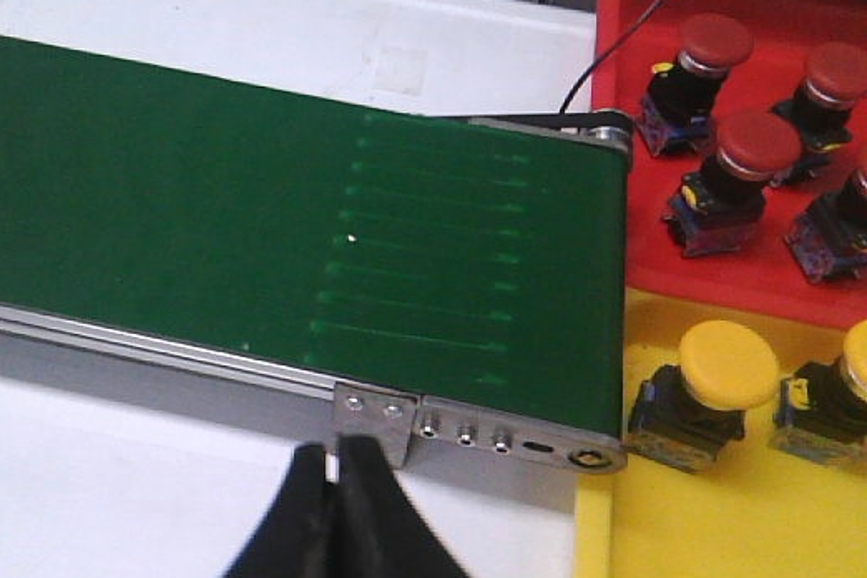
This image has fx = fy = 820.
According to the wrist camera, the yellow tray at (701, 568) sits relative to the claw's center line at 16.5 centimeters down.
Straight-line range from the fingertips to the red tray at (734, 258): 38.7 centimeters.
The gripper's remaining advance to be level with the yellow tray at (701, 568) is 18.7 centimeters.
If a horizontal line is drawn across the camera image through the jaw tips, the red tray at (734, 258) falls above it.
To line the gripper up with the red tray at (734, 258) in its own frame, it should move 21.0 centimeters right and 7.1 centimeters down.
